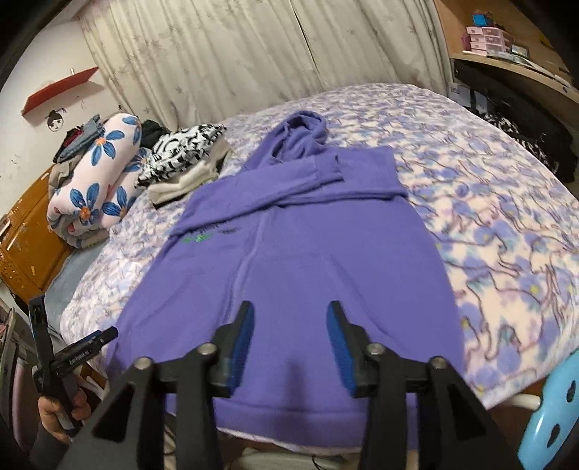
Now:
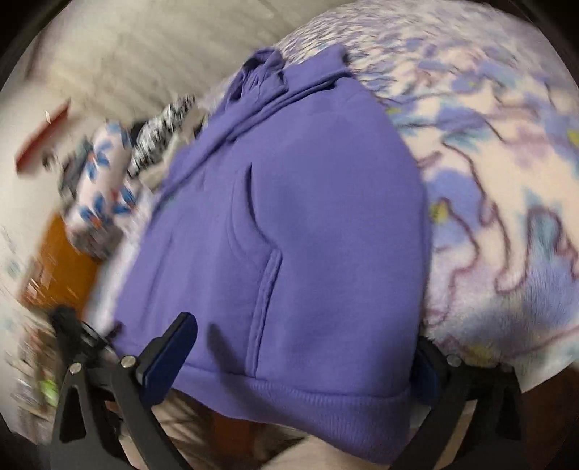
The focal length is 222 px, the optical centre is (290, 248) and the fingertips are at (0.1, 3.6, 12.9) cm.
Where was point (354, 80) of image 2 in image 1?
[407, 201]
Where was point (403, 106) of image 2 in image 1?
[442, 244]
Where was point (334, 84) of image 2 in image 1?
[392, 199]
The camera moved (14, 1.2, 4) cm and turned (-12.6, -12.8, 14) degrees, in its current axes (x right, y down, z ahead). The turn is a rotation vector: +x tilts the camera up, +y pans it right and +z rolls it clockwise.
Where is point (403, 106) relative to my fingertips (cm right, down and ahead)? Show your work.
Same point in image 1: (442, 244)
Lens distortion: too large to triangulate
Estimated depth ≈ 13.9 cm
Right of the camera ≈ 9.4 cm
Down from the camera ≈ -11.8 cm
From the fingertips = (right, down, depth) - fingertips = (9.4, -11.8, 13.9) - (0.1, 3.6, 12.9) = (9.3, -15.4, 1.0) cm
Between the fingers? no
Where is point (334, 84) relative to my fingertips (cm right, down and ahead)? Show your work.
Same point in image 1: (392, 199)
Lens distortion: large, but it has little effect on this depth
With the camera's turn undone = (392, 199) rotated by (12.6, 12.8, -14) degrees = (448, 95)
Shift in x = 448 - 334 = 114 px
Pixels from centre = 448 - 290 = 158 px
Depth = (focal length * move right - pixels from centre * move ahead) / shift = (222 * 14 - 158 * 4) / 114 = (3108 - 632) / 114 = 2476 / 114 = 21.7 cm
Right of the camera ≈ 5.5 cm
Down from the camera ≈ -20.5 cm
From the fingertips = (right, down, depth) - fingertips = (5.5, -20.5, 21.7) - (0.1, 3.6, 12.9) = (5.4, -24.1, 8.8) cm
Between the fingers? no
